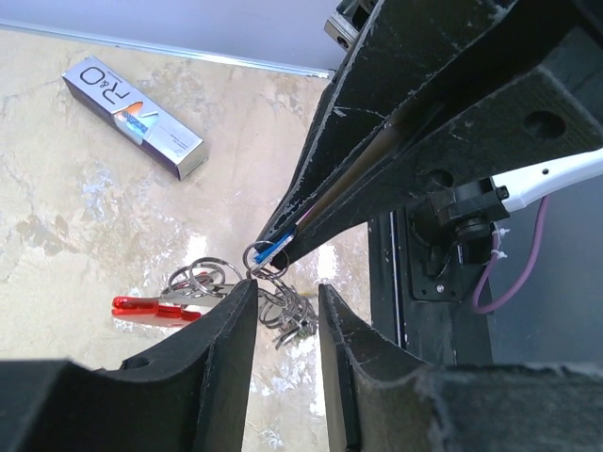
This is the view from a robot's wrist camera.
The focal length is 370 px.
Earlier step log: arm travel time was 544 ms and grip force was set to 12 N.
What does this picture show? Black robot gripper fingers are around a bunch of metal rings with a red item attached, above a shiny beige surface with a small box on it.
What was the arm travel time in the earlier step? 544 ms
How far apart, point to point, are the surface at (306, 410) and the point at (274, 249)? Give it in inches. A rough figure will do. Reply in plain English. I'd say 13 inches.
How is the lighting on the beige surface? Bright, with some glare.
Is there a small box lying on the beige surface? Yes, a small box is lying on it.
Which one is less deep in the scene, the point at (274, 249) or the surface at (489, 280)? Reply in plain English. The closer one is the point at (274, 249).
